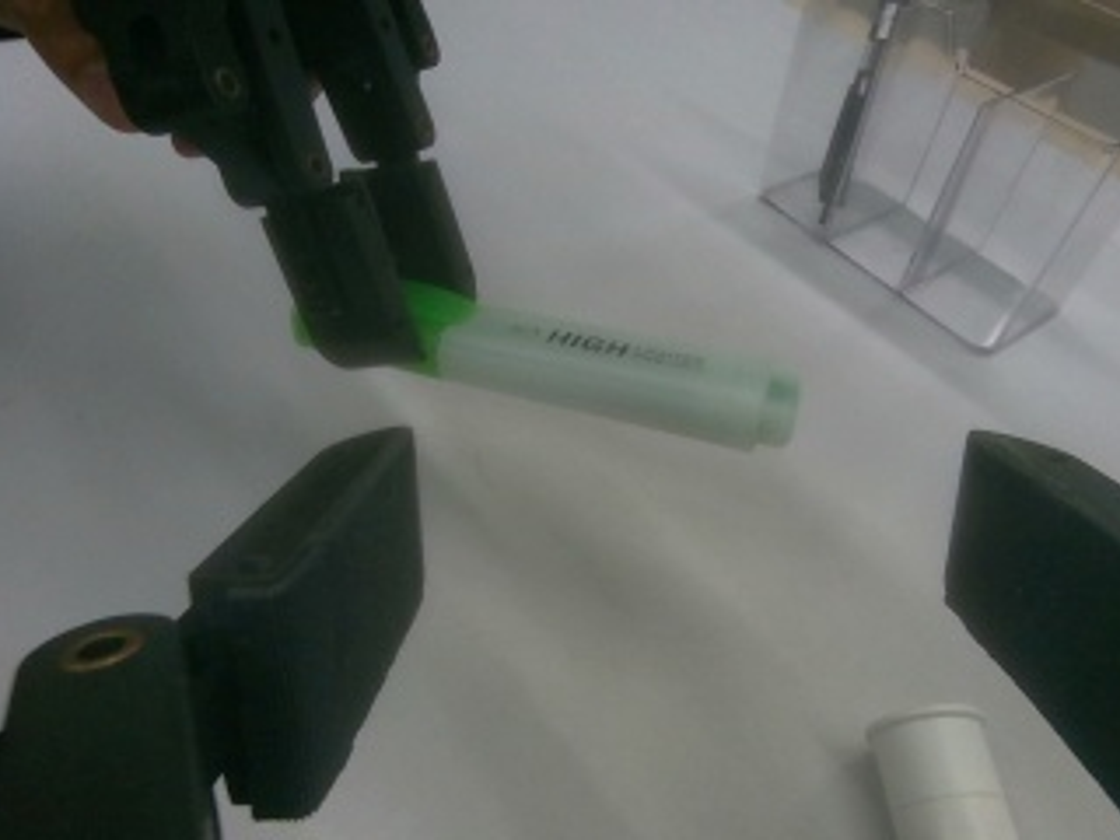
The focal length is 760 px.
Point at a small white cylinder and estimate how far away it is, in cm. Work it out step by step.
Location: (943, 771)
Endpoints: (882, 798), (996, 765)
Size in pixels = √((996 - 882)² + (798 - 765)²) = 119 px
Actual size ≈ 2.5 cm
Distance = focal length · actual size / size in pixels = 760 · 2.5 / 119 = 16.0 cm
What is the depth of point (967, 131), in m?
0.253
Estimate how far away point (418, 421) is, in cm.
23.9
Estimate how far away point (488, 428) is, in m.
0.240
